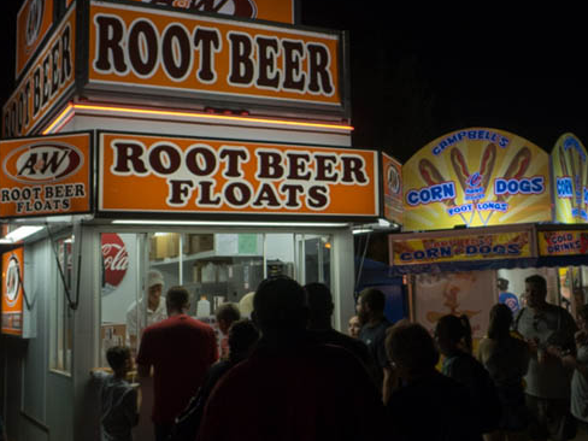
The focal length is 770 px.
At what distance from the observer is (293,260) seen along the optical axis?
379 inches

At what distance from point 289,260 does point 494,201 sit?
19.2 ft

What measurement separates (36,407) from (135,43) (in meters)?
4.31

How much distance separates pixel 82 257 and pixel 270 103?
2.82 m

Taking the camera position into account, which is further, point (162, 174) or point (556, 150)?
point (556, 150)

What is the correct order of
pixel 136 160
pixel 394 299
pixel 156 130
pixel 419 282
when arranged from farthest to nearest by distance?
pixel 394 299 > pixel 419 282 > pixel 156 130 > pixel 136 160

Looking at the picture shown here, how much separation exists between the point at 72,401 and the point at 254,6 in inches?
237

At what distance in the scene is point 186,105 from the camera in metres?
8.92

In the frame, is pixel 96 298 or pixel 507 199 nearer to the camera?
pixel 96 298

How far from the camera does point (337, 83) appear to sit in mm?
9438

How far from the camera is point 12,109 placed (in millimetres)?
12118

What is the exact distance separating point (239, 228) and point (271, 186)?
72 centimetres

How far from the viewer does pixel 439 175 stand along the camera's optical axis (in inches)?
571

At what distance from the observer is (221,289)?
10.1m

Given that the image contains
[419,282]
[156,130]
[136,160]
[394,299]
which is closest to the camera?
[136,160]

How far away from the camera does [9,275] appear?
1105cm

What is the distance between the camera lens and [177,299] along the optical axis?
714 centimetres

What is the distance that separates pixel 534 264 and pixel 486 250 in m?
0.88

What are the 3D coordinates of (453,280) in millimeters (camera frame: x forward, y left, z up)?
(13402, -2825, -1062)

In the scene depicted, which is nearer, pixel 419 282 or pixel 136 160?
pixel 136 160

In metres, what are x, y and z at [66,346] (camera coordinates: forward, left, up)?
(8.61, 2.35, -1.32)

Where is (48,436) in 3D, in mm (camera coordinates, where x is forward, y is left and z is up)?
(8690, 2542, -2272)

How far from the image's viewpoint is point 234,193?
26.1 feet
